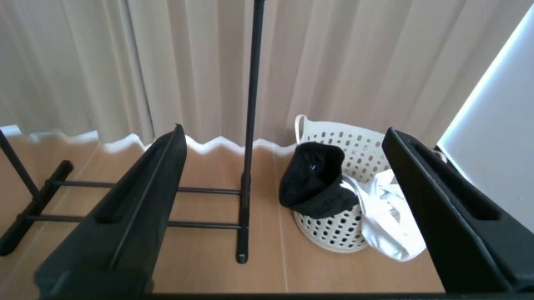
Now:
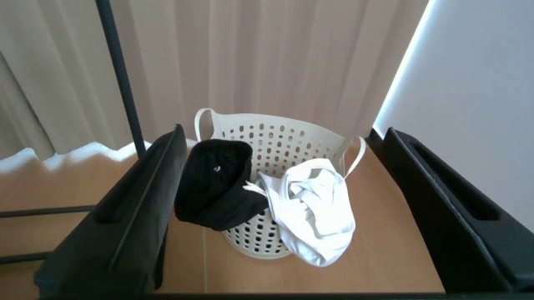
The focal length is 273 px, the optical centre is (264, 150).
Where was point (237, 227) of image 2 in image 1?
[320, 220]
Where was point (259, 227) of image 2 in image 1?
[342, 221]
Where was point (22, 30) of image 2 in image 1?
[157, 40]
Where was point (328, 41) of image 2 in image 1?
[406, 62]
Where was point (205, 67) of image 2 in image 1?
[292, 78]
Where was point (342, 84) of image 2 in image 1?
[413, 102]
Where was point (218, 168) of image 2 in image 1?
[313, 167]
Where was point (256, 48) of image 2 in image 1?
[340, 65]
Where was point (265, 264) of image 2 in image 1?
[336, 257]
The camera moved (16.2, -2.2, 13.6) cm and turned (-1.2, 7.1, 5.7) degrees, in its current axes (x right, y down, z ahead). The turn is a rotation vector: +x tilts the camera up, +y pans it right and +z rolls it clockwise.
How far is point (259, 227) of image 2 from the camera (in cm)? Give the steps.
Same point in image 1: (342, 221)
Lens distortion: small
Without the rotation = (342, 221) rotated by (1.2, -7.1, -5.7) degrees = (312, 207)
Shift in x = 312 - 259 = 53 px
Pixels from centre = 312 - 264 = 48 px
Depth = (focal length · move right - pixels from centre · move ahead) / shift = (273 · 16.2 - 48 · 13.6) / 53 = (4422.6 - 652.8) / 53 = 3769.8 / 53 = 71.1 cm
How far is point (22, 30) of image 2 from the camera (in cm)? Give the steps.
Same point in image 1: (157, 40)
Lens distortion: small
Without the rotation = (157, 40) rotated by (1.2, -7.1, -5.7) degrees = (103, 40)
Shift in x = 103 - 22 = 81 px
Pixels from centre = 103 - 264 = -161 px
Depth = (focal length · move right - pixels from centre · move ahead) / shift = (273 · 16.2 - (-161) · 13.6) / 81 = (4422.6 - (-2189.6)) / 81 = 6612.2 / 81 = 81.6 cm
